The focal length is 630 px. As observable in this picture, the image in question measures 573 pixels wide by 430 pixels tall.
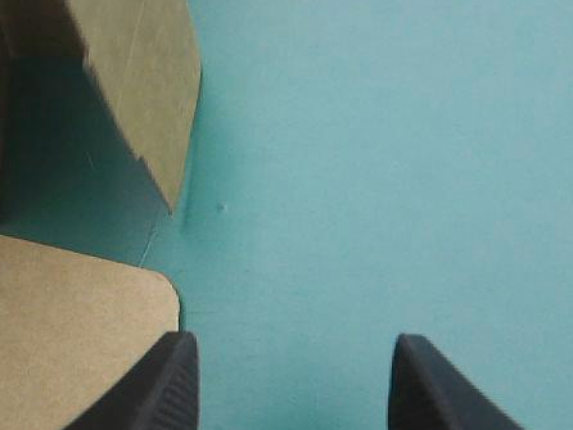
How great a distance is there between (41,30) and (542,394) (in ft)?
1.014

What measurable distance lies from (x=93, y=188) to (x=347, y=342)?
0.150 metres

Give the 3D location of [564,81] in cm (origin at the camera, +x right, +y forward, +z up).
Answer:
(14.8, 34.0, 7.1)

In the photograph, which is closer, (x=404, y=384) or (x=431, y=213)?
(x=404, y=384)

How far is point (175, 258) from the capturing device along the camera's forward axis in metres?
0.310

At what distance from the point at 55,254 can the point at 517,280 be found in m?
0.223

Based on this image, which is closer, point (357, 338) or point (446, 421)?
point (446, 421)

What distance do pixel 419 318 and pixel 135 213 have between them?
0.490ft

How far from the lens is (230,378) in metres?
0.291

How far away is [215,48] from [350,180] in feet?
0.349

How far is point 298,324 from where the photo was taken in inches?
11.67

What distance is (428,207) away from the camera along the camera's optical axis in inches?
12.62

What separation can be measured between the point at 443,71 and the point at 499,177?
66 mm

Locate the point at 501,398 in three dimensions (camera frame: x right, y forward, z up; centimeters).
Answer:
(9.8, 29.3, -8.4)

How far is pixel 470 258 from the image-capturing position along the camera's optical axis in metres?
0.312

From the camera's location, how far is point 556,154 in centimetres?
32.8

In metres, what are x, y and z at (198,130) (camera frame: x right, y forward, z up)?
(-0.047, 0.335, 0.045)

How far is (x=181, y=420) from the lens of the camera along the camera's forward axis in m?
0.105

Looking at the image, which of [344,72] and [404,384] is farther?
[344,72]

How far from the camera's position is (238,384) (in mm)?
290

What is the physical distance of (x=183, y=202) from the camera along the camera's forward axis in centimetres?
32.2
